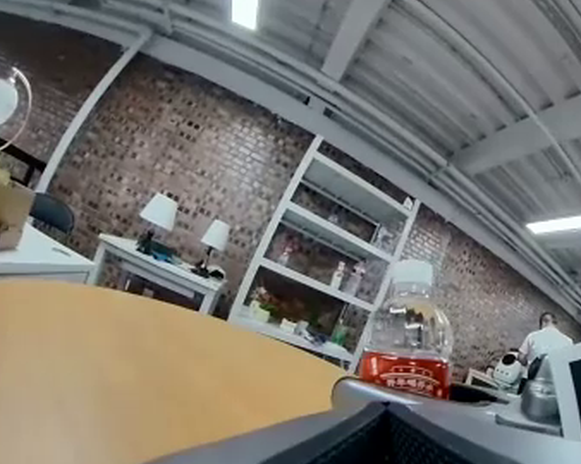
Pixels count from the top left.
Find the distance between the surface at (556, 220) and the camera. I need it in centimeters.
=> 156.8cm
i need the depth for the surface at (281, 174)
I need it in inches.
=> 101.1in
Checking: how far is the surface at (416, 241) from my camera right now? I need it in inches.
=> 104.5in
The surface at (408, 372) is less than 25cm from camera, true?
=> yes
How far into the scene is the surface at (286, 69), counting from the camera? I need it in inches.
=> 90.5in
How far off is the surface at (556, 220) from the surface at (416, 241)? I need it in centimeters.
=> 147.6cm
